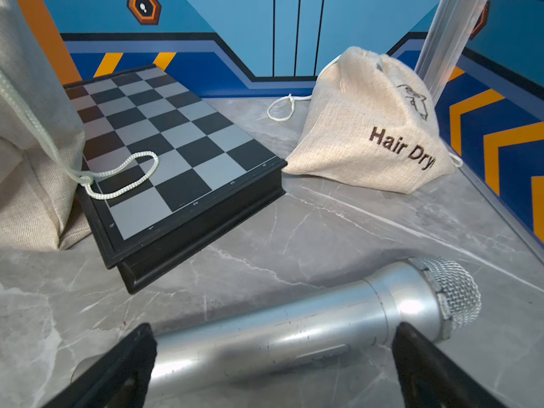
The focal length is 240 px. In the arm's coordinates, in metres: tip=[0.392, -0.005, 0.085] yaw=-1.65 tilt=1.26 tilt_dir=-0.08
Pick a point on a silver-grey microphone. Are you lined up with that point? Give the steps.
Silver-grey microphone: at (423, 292)
Going straight down, the gripper lands at: (273, 370)
Error right in the image ~ 0.086 m
Error up in the image ~ 0.032 m
Image right, in the arm's axes = (cos(yaw), sin(yaw)) = (cos(-1.65), sin(-1.65)) = (-0.079, -0.997)
Image up, in the arm's axes = (-sin(yaw), cos(yaw)) = (0.997, -0.079)
Move = error right * image right + error up * image up = 0.086 * (-0.079, -0.997) + 0.032 * (0.997, -0.079) = (0.025, -0.088) m
Target = tip + move = (0.392, -0.005) + (0.025, -0.088) = (0.417, -0.093) m
Length of the move = sqrt(0.025**2 + (-0.088)**2) = 0.091 m
Lined up (within 0.02 m)? 0.091 >= 0.02, so no
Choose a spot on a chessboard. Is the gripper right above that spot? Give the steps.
Chessboard: at (215, 180)
Going straight down, the gripper lands at: (273, 370)
Error right in the image ~ -0.052 m
Error up in the image ~ 0.127 m
Image right, in the arm's axes = (cos(yaw), sin(yaw)) = (cos(-1.65), sin(-1.65)) = (-0.079, -0.997)
Image up, in the arm's axes = (-sin(yaw), cos(yaw)) = (0.997, -0.079)
Move = error right * image right + error up * image up = -0.052 * (-0.079, -0.997) + 0.127 * (0.997, -0.079) = (0.131, 0.042) m
Target = tip + move = (0.392, -0.005) + (0.131, 0.042) = (0.523, 0.037) m
Length of the move = sqrt(0.131**2 + 0.042**2) = 0.138 m
Lined up (within 0.02 m)? 0.138 >= 0.02, so no
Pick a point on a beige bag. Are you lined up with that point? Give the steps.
Beige bag: at (6, 192)
Going straight down, the gripper lands at: (273, 370)
Error right in the image ~ -0.192 m
Error up in the image ~ 0.091 m
Image right, in the arm's axes = (cos(yaw), sin(yaw)) = (cos(-1.65), sin(-1.65)) = (-0.079, -0.997)
Image up, in the arm's axes = (-sin(yaw), cos(yaw)) = (0.997, -0.079)
Move = error right * image right + error up * image up = -0.192 * (-0.079, -0.997) + 0.091 * (0.997, -0.079) = (0.106, 0.184) m
Target = tip + move = (0.392, -0.005) + (0.106, 0.184) = (0.498, 0.179) m
Length of the move = sqrt(0.106**2 + 0.184**2) = 0.212 m
Lined up (within 0.02 m)? 0.212 >= 0.02, so no
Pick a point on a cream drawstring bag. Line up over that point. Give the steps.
Cream drawstring bag: at (370, 142)
Going straight down, the gripper lands at: (273, 370)
Error right in the image ~ 0.084 m
Error up in the image ~ 0.153 m
Image right, in the arm's axes = (cos(yaw), sin(yaw)) = (cos(-1.65), sin(-1.65)) = (-0.079, -0.997)
Image up, in the arm's axes = (-sin(yaw), cos(yaw)) = (0.997, -0.079)
Move = error right * image right + error up * image up = 0.084 * (-0.079, -0.997) + 0.153 * (0.997, -0.079) = (0.146, -0.096) m
Target = tip + move = (0.392, -0.005) + (0.146, -0.096) = (0.538, -0.101) m
Length of the move = sqrt(0.146**2 + (-0.096)**2) = 0.175 m
Lined up already (within 0.02 m)? 0.175 >= 0.02, so no
